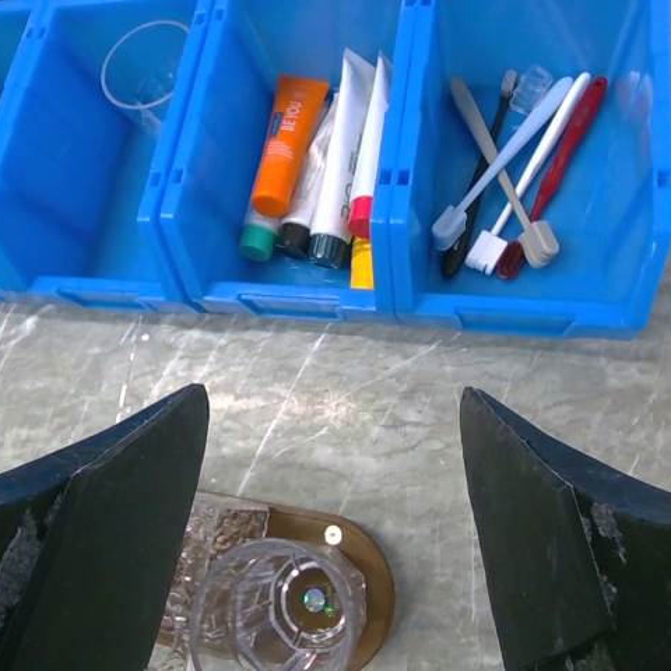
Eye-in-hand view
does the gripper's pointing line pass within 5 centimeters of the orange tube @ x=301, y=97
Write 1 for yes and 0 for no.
0

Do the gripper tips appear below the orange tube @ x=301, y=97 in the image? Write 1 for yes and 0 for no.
1

